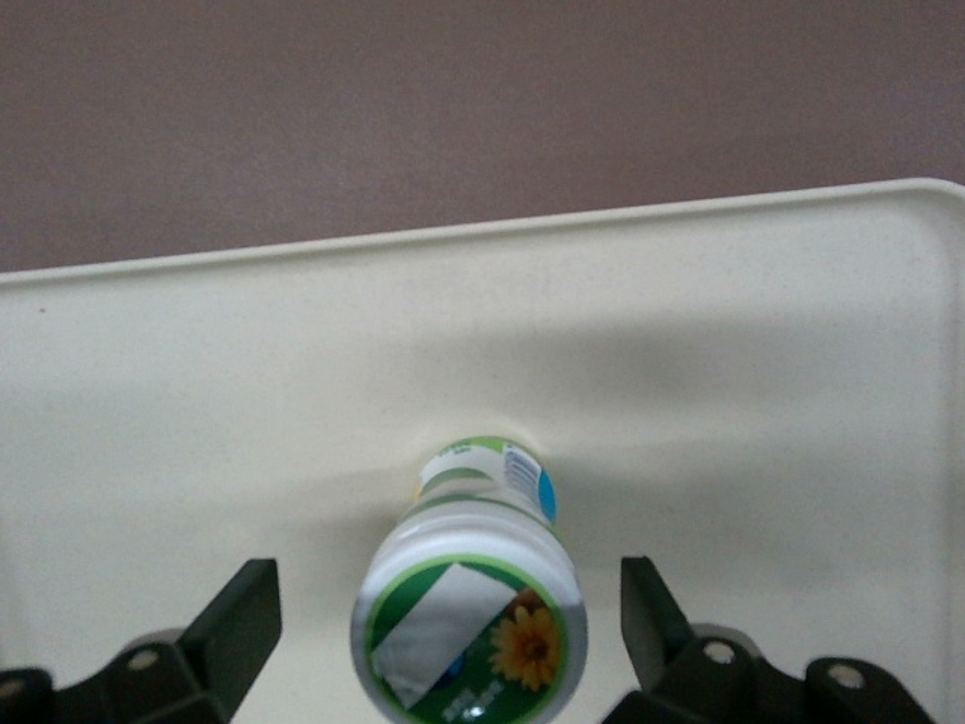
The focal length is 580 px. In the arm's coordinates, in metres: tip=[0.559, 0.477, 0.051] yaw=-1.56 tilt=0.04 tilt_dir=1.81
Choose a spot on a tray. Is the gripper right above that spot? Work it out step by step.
Tray: pixel (183, 392)
Where the gripper would land: (453, 562)
Error right in the picture ≈ -0.106 m
Error up in the picture ≈ 0.037 m
Picture right, in the arm's axes = (cos(yaw), sin(yaw)) = (cos(-1.56), sin(-1.56)) = (0.011, -1.000)
Picture up, in the arm's axes = (-sin(yaw), cos(yaw)) = (1.000, 0.011)
Move = error right × picture right + error up × picture up = -0.106 × (0.011, -1.000) + 0.037 × (1.000, 0.011) = (0.036, 0.106) m
Target = tip + move = (0.559, 0.477) + (0.036, 0.106) = (0.595, 0.583) m
Length of the move = √(0.036² + 0.106²) = 0.112 m
Lined up (within 0.02 m)? 0.112 ≥ 0.02, so no
